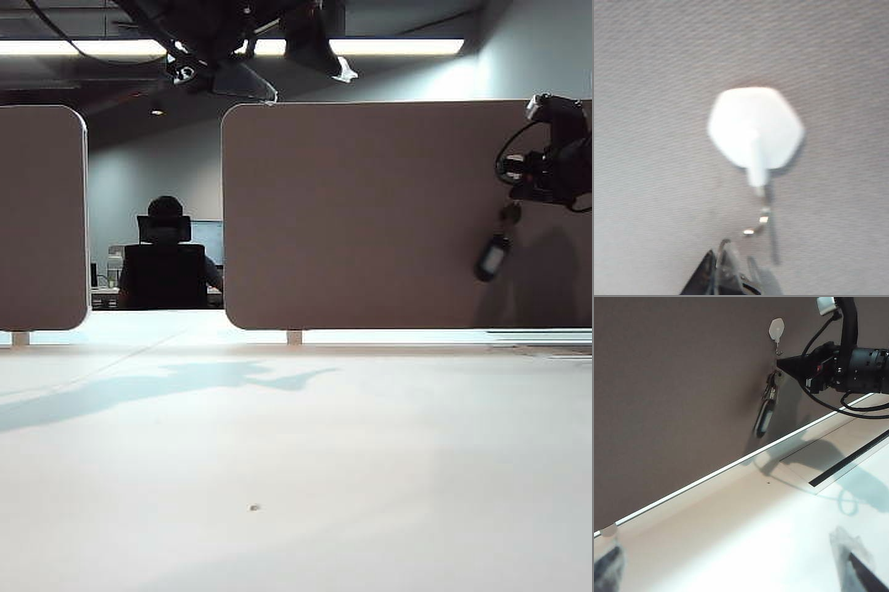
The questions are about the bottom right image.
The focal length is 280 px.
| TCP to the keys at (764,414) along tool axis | 0.39 m |
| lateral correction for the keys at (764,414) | Right |
